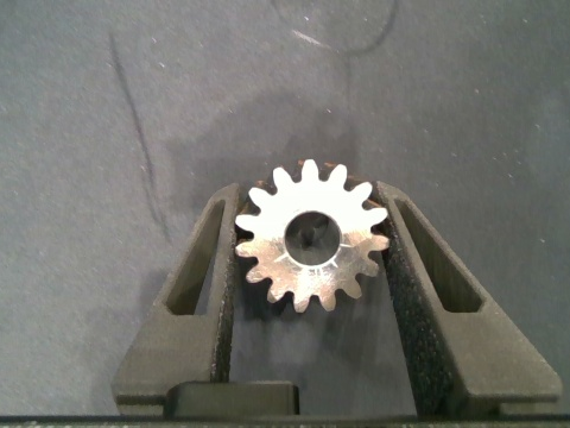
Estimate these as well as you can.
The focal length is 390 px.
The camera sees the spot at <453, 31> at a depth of 12 centimeters.
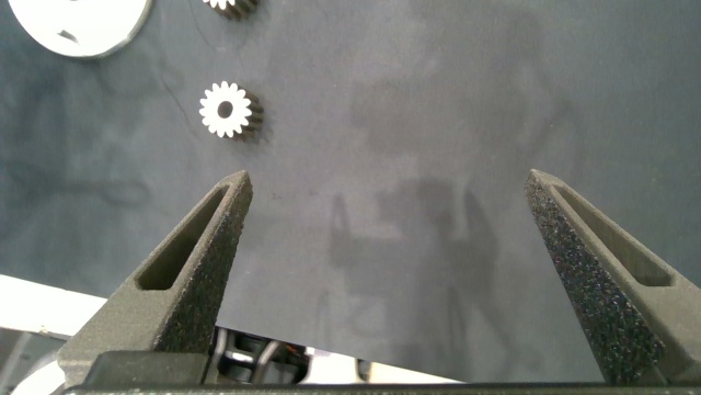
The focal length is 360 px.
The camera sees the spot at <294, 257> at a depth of 30 centimeters.
